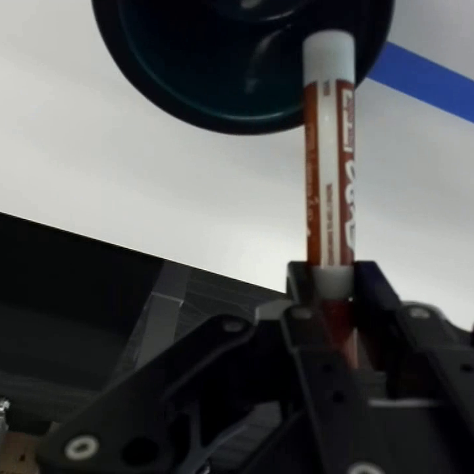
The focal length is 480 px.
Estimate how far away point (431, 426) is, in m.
0.089
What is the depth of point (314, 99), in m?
0.165
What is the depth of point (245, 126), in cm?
20.4
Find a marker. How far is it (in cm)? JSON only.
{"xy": [330, 45], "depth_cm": 16.4}
